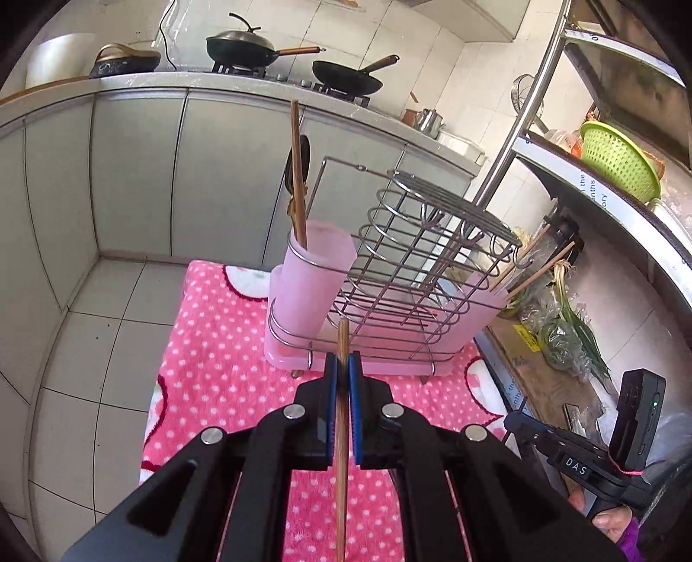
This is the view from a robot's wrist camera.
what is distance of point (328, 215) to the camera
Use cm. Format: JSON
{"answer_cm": 100.4}
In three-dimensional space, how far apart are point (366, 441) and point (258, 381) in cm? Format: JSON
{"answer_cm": 24.6}
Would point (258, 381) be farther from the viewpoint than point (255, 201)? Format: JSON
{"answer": false}
